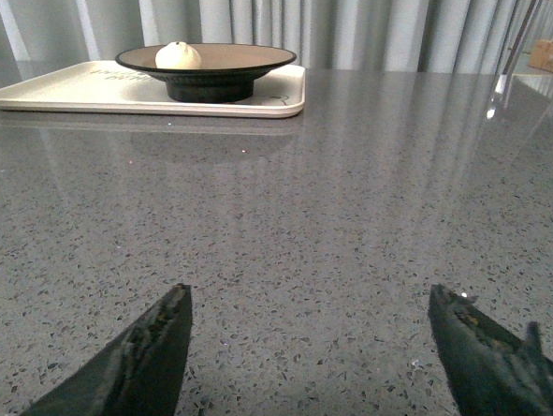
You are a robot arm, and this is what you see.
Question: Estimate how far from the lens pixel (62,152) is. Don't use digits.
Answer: Thirty-three centimetres

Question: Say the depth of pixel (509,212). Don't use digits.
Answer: Twenty-five centimetres

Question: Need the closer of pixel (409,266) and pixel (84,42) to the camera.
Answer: Pixel (409,266)

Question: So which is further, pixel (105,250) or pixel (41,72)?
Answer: Pixel (41,72)

